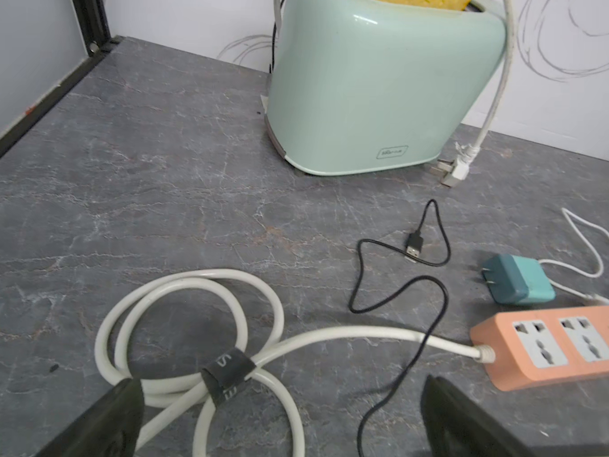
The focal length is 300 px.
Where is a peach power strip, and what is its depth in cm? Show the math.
Position in the image: (571, 343)
Opposite edges: (564, 308), (575, 380)
Apparent size = √((575 - 564)² + (380 - 308)²) = 73 px
True size ≈ 5.8 cm
Depth = focal length · true size / apparent size = 300 · 5.8 / 73 = 23.8 cm
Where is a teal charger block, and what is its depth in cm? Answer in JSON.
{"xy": [514, 275], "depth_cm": 27.8}
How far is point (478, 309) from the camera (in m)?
0.28
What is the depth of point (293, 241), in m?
0.28
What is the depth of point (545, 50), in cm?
43.5
